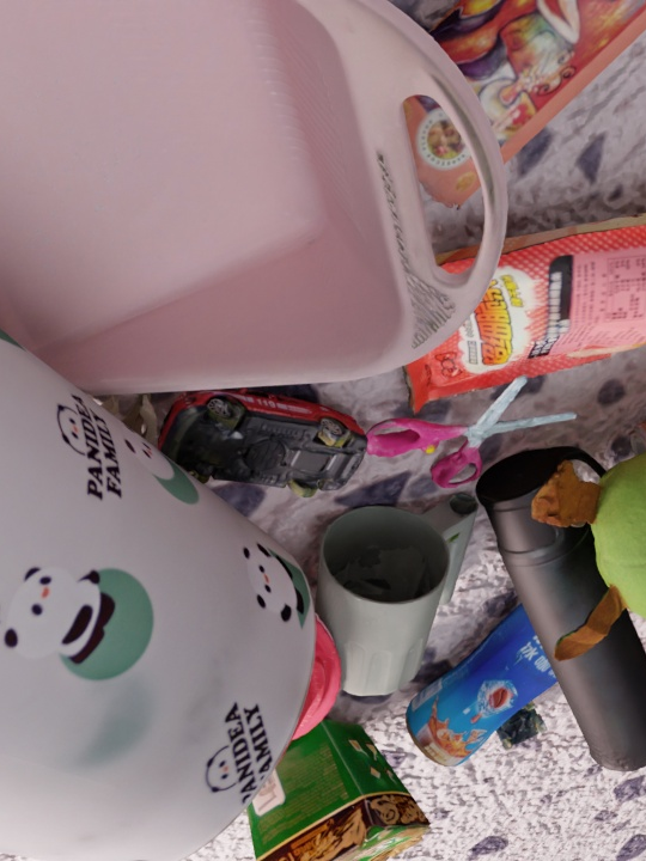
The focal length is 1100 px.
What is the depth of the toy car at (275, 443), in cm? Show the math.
Edge pixels: (160, 425), (365, 456)
Physical size across the view ≈ 11.7 cm
Size in pixels = √((365 − 160)² + (456 − 425)²) = 207 px
Distance = focal length × physical size / size in pixels = 1100 × 11.7 / 207 = 62.2 cm
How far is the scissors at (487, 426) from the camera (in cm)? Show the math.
Edge pixels: (366, 450), (575, 415)
Physical size across the view ≈ 13.1 cm
Size in pixels = √((575 − 366)² + (450 − 415)²) = 212 px
Distance = focal length × physical size / size in pixels = 1100 × 13.1 / 212 = 68.0 cm
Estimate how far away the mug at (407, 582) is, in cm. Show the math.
Edge pixels: (449, 494), (386, 695)
Physical size across the view ≈ 14.2 cm
Size in pixels = √((449 − 386)² + (695 − 494)²) = 211 px
Distance = focal length × physical size / size in pixels = 1100 × 14.2 / 211 = 74.0 cm
